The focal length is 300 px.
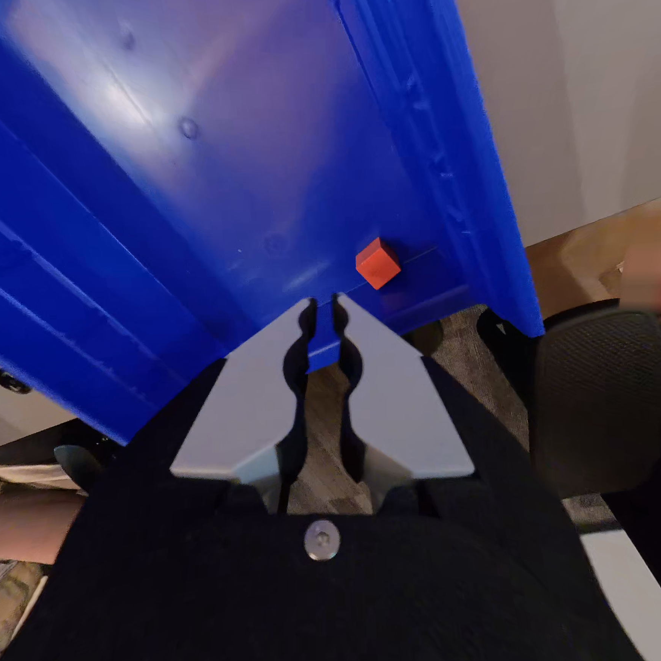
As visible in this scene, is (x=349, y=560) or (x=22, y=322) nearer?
(x=349, y=560)

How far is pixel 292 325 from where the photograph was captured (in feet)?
0.367

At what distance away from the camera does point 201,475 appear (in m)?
0.063

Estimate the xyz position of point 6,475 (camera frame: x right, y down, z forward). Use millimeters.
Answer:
(-533, 240, 494)

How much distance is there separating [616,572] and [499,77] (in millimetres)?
2599

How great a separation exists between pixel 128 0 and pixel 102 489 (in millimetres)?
205

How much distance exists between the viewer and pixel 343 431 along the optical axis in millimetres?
76

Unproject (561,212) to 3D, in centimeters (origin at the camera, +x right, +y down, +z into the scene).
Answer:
(13.7, -7.0, 18.2)

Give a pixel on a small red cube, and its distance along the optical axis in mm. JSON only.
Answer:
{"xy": [377, 262], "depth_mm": 184}

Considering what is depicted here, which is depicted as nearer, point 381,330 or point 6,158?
point 381,330

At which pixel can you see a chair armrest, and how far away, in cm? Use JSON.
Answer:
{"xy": [600, 401], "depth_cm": 22.3}

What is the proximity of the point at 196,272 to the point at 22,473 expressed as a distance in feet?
1.884

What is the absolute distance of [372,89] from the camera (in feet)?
0.501

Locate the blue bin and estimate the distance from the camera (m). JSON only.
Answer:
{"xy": [208, 190], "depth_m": 0.185}

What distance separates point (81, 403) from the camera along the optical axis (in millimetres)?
159

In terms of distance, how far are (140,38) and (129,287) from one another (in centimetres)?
13.2

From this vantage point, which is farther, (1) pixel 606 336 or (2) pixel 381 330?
(1) pixel 606 336

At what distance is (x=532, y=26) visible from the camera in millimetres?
139

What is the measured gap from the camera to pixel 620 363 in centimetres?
20.6

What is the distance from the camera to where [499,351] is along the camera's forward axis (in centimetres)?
44.0
